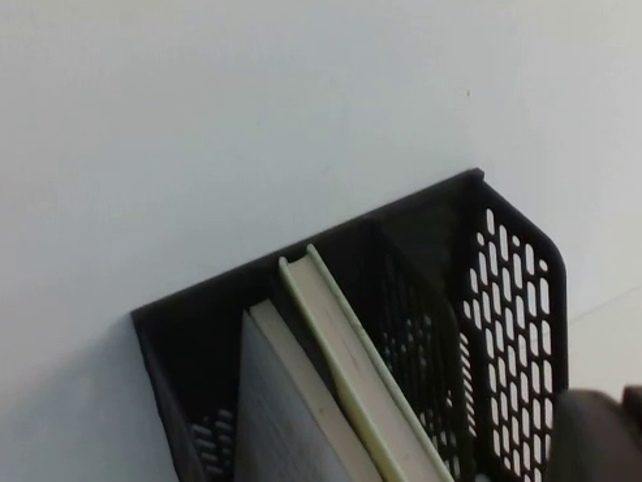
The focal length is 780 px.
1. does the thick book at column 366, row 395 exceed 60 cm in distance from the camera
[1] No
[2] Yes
1
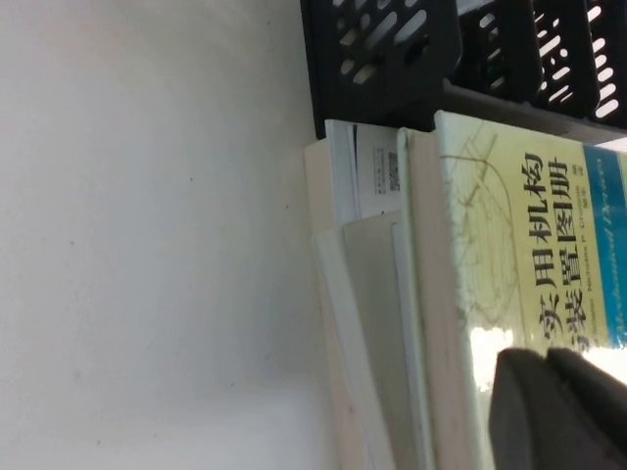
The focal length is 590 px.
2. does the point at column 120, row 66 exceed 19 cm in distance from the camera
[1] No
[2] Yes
2
